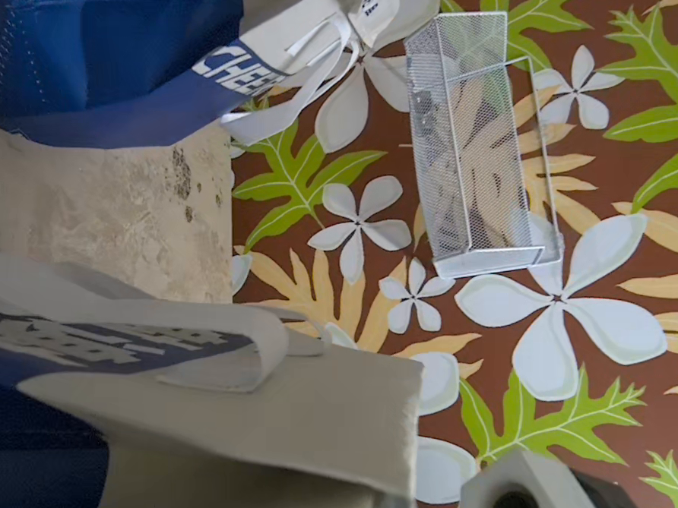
Estimate the distance from the camera to the spot at [425, 259]. In centimeters, please. Around 74.5 centimetres.
How far off is the spot at [345, 154] from whoever took this picture? In centimeters, please. Around 79.9 centimetres.
Is the spot at [247, 39] more in the foreground than the spot at [657, 392]? Yes.
Find the real distance, not the image one, between the spot at [247, 39] and the spot at [594, 130]. In centimeters, please. Around 57.7 centimetres.
From the camera, how far is the spot at [594, 130]? In centimeters, please. Around 73.6 centimetres.
How distant is the spot at [657, 392] from the spot at [345, 154]? In centimeters, please. Around 47.8 centimetres.
Any idea how far the spot at [425, 259] is from the spot at [467, 453]? In centimeters, please. Around 24.7 centimetres.
What is the depth value of the spot at [140, 20]? In centimeters, please. Around 29.5 centimetres.
